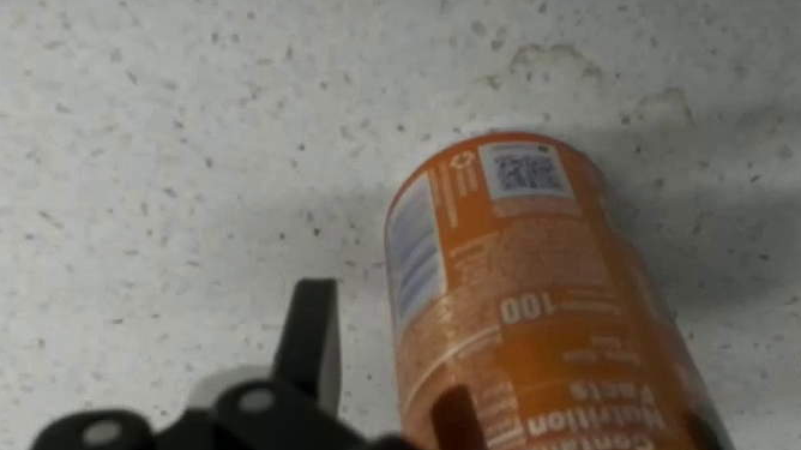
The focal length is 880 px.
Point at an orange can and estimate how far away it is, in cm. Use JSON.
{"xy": [547, 378], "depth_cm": 13.7}
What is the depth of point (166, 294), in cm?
21.6
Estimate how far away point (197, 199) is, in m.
0.20
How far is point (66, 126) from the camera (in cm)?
18.6
